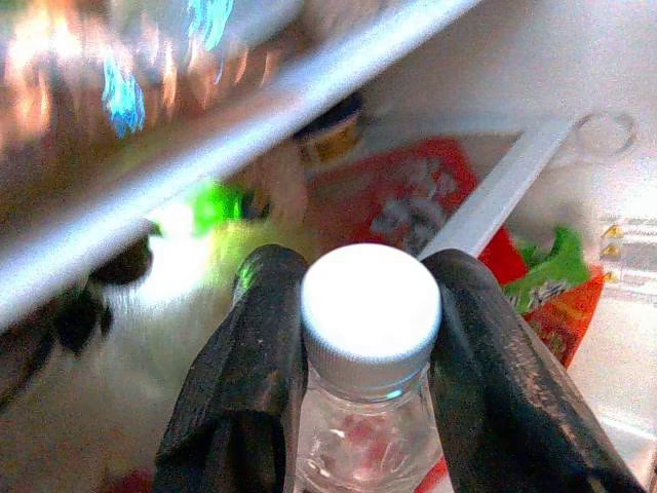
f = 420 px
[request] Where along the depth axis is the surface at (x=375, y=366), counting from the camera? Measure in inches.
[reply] Approximately 2.9 in.
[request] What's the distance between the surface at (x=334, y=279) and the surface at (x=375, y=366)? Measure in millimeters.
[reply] Approximately 18 mm.
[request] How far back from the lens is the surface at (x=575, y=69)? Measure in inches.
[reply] Approximately 14.4 in.
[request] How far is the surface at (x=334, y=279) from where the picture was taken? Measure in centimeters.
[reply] Approximately 8.2 cm.
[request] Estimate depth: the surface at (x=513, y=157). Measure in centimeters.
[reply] Approximately 31.7 cm.
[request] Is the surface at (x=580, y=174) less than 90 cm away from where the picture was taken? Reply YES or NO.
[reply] YES.
